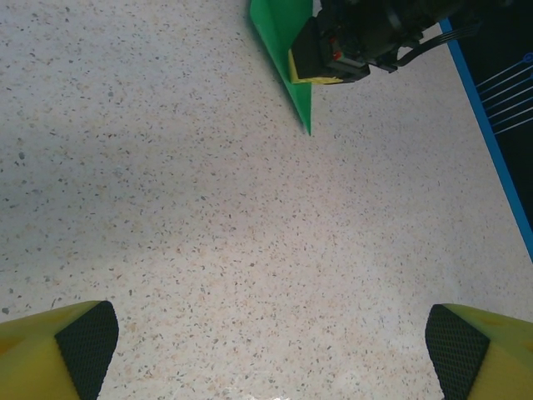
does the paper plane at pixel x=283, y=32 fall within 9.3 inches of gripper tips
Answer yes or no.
no
